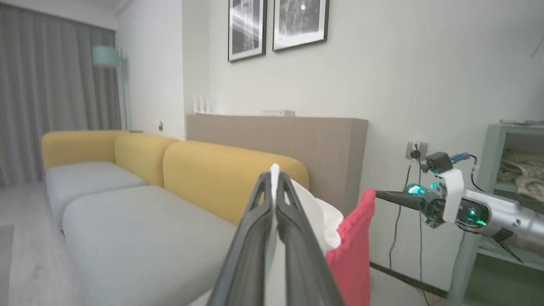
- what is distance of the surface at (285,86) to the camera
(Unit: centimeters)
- 147.4cm
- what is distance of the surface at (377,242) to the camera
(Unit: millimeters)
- 1196mm
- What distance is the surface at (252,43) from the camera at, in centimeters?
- 158.3cm
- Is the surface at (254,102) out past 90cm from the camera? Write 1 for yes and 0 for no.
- 1
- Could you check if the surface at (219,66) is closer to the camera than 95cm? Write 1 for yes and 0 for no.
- 0
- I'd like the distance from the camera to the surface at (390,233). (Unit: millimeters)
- 1146mm
